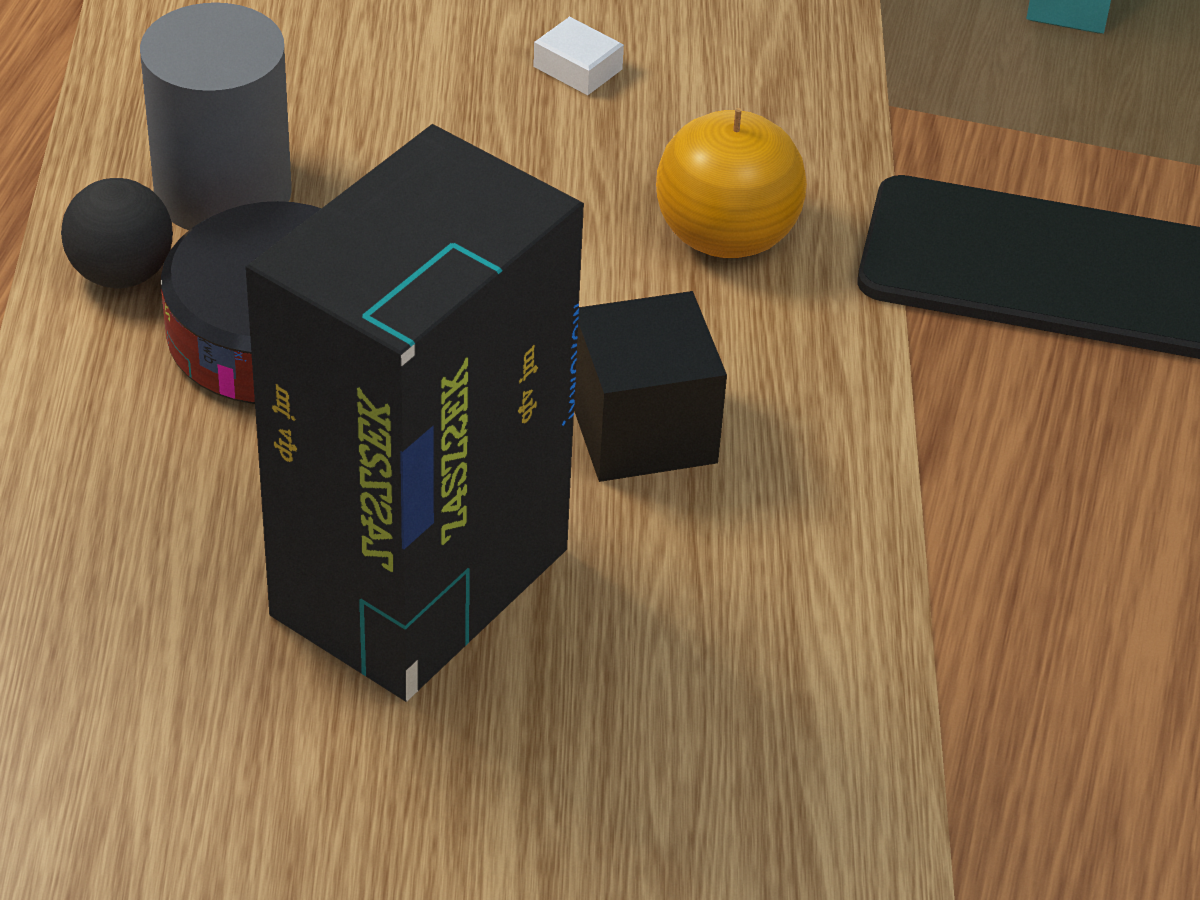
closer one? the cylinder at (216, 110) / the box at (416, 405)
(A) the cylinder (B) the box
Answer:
(B)
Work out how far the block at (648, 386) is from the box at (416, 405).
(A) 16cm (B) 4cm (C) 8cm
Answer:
(A)
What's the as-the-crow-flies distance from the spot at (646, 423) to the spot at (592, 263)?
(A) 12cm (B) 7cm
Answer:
(A)
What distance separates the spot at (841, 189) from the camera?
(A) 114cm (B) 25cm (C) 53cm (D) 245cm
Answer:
(A)
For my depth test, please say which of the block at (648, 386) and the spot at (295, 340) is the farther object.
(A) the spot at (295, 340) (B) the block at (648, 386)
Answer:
(B)
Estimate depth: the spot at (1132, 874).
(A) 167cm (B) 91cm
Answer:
(B)
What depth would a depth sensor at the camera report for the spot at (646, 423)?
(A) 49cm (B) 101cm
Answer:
(B)
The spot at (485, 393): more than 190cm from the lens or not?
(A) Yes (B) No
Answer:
(B)
